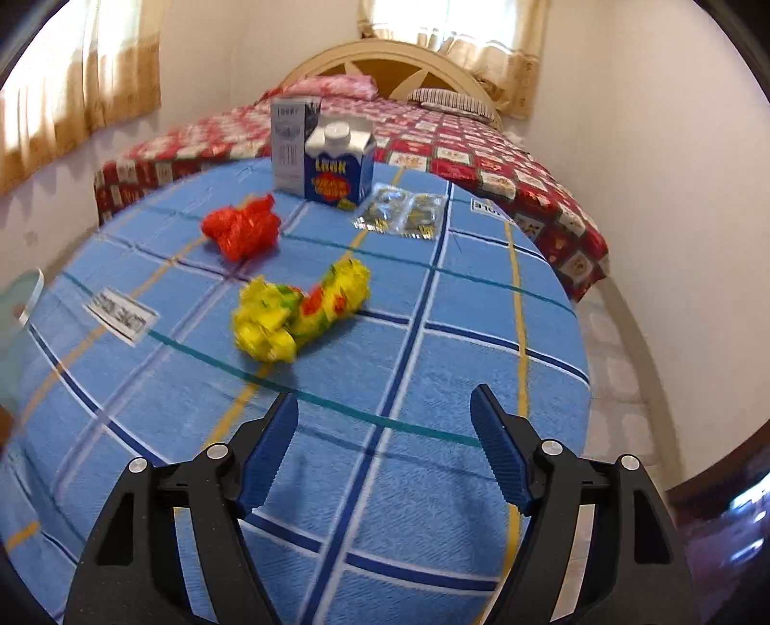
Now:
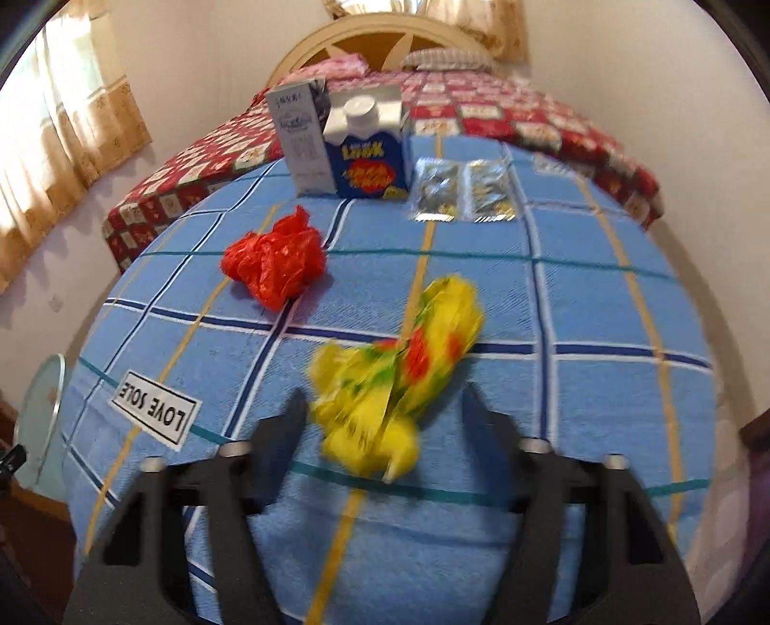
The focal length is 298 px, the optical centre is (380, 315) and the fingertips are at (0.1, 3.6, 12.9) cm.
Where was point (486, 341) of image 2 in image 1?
[373, 310]
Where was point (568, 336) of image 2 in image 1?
[440, 319]
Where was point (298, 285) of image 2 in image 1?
[253, 249]
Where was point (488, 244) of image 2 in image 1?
[403, 252]
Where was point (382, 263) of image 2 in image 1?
[318, 250]
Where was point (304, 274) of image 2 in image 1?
[259, 241]
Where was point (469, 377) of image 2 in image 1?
[352, 329]
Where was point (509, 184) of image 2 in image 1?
[442, 215]
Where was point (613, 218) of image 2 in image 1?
[523, 255]
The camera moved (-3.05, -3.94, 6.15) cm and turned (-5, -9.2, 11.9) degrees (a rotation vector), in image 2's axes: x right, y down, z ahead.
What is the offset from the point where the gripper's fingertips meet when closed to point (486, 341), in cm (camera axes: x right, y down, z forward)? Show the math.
Match in image 1: (373, 310)
Lens distortion: too large to triangulate
Depth ≈ 15.5 cm
Right of the camera ≈ 5.8 cm
Down from the camera ≈ 1.4 cm
Offset = (right, down, depth) - fingertips = (5.8, 1.4, 15.5) - (0.1, 3.6, 12.9) = (5.7, -2.2, 2.6) cm
Between the fingers? no
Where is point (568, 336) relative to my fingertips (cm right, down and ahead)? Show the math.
Match in image 1: (440, 319)
Lens distortion: too large to triangulate
Depth ≈ 14.4 cm
Right of the camera ≈ 10.6 cm
Down from the camera ≈ 1.2 cm
Offset = (right, down, depth) - fingertips = (10.6, 1.2, 14.4) - (0.1, 3.6, 12.9) = (10.5, -2.4, 1.5) cm
Between the fingers? no
